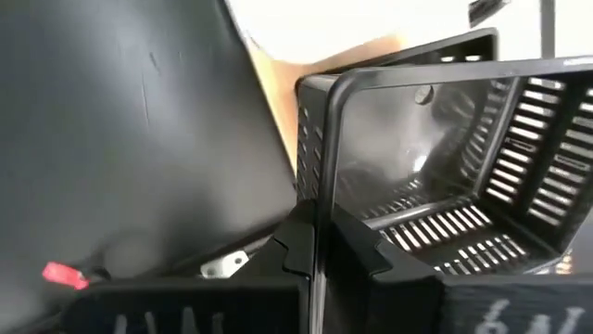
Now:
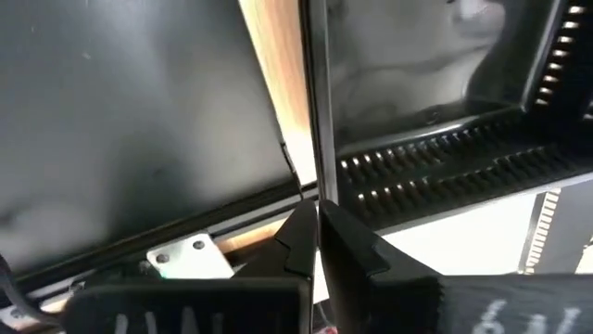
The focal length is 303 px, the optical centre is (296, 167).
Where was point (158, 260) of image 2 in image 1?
[208, 273]
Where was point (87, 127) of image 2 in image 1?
[168, 180]
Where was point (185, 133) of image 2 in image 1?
[228, 180]
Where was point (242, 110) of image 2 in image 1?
[264, 163]
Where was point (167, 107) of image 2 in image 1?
[217, 164]
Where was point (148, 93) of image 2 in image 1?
[206, 156]
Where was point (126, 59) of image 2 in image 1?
[195, 137]
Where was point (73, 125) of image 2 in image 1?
[160, 179]
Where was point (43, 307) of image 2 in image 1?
hidden
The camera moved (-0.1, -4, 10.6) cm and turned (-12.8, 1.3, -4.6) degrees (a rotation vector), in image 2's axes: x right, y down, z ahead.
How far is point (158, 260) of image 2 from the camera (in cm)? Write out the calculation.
In image 1: (208, 273)
Lens distortion: small
With the camera's turn undone = (208, 273) rotated by (12.8, -1.3, 4.6) degrees = (200, 195)
Shift in y = 195 - 260 = -65 px
Pixels from centre = 195 - 167 = 28 px
Depth = (focal length * move down - pixels from centre * move ahead) / shift = (303 * (-4) - 28 * 10.6) / (-65) = (-1212 - 296.8) / (-65) = -1508.8 / (-65) = 23.2 cm
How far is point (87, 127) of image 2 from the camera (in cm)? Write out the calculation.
In image 1: (168, 180)
Lens distortion: small
With the camera's turn undone = (168, 180) rotated by (12.8, -1.3, 4.6) degrees = (159, 101)
Shift in x = 159 - 87 = 72 px
Pixels from centre = 159 - 296 = -137 px
Depth = (focal length * move right - pixels from centre * move ahead) / shift = (303 * (-0.1) - (-137) * 10.6) / 72 = (-30.3 - (-1452.2)) / 72 = 1421.9 / 72 = 19.7 cm
